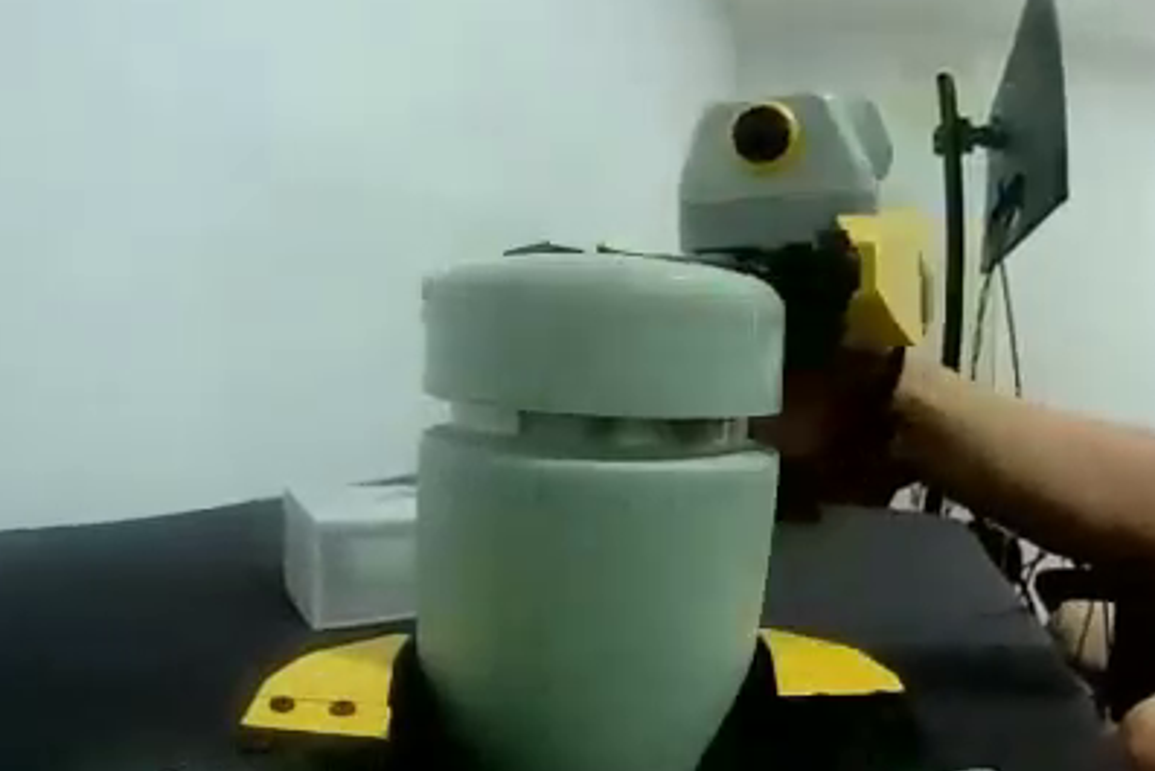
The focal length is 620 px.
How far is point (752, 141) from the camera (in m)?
0.209
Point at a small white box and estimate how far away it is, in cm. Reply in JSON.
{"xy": [347, 530], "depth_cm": 30.3}
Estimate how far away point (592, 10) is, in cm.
113.8
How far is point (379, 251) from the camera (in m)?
0.694
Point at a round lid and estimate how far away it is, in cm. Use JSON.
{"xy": [539, 333], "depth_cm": 7.6}
